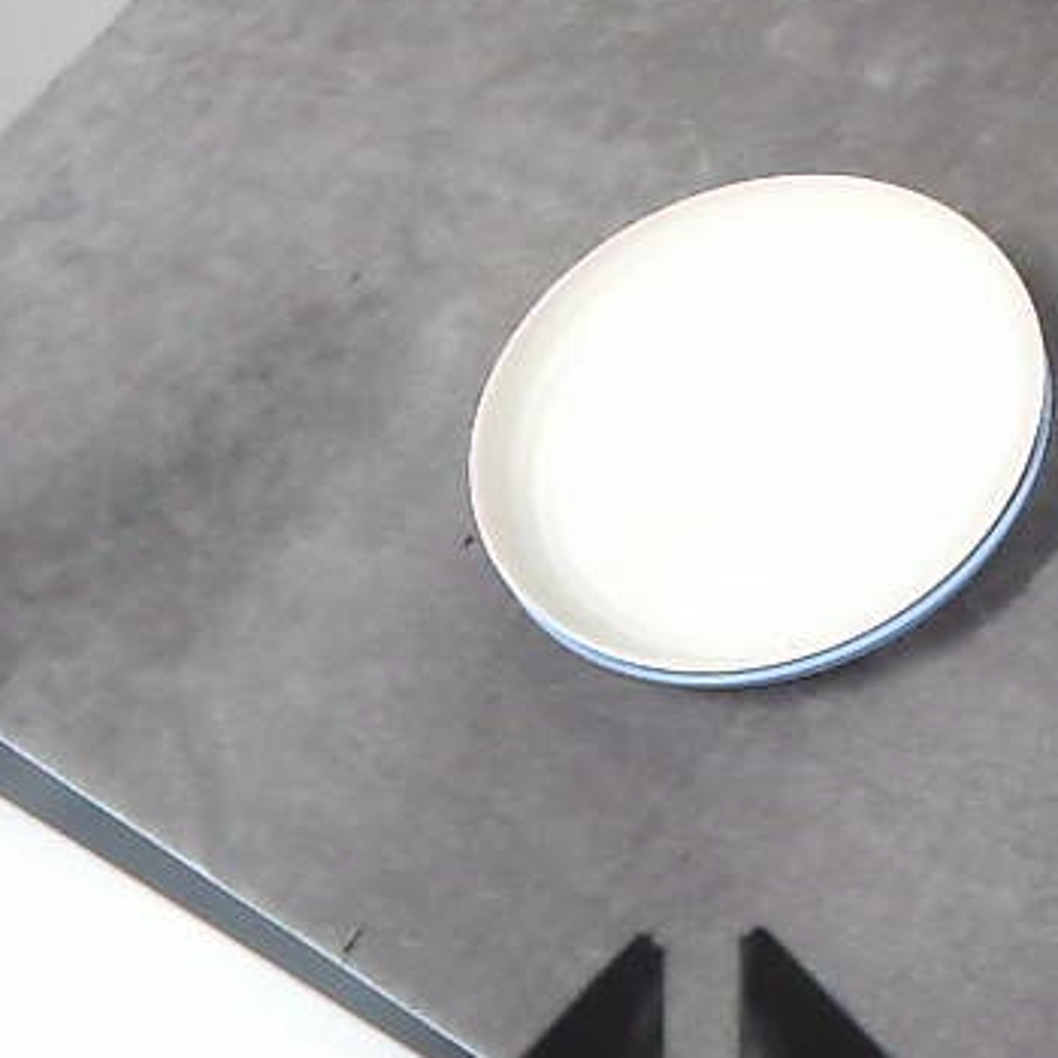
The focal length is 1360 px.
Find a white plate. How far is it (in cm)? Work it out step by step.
Location: (757, 424)
Opposite edges: (494, 566), (1029, 298)
Size in the image = √((1029 − 494)² + (566 − 298)²) = 598 px
Real size ≈ 19.9 cm
Distance = focal length × real size / size in the image = 1360 × 19.9 / 598 = 45.3 cm
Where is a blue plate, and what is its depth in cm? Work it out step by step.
Location: (1026, 473)
Opposite edges: (493, 567), (1031, 298)
Size in the image = √((1031 − 493)² + (567 − 298)²) = 602 px
Real size ≈ 19.9 cm
Distance = focal length × real size / size in the image = 1360 × 19.9 / 602 = 45.0 cm
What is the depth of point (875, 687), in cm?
42.9
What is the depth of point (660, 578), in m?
0.465
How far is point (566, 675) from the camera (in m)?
0.471
